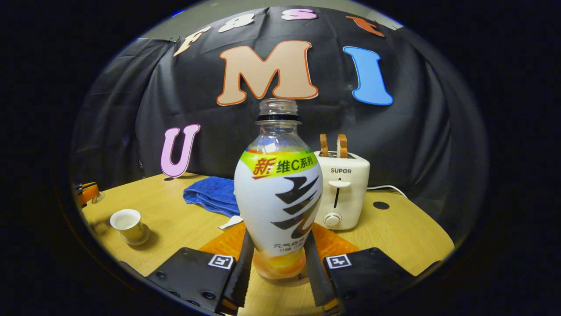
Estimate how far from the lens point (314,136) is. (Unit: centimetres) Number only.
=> 50.6
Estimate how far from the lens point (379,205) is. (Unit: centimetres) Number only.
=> 35.0
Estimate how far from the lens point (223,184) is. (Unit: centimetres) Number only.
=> 48.3
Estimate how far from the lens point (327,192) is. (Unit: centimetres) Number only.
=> 24.9
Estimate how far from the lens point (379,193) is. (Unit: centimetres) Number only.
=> 43.9
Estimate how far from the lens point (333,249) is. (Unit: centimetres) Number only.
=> 8.1
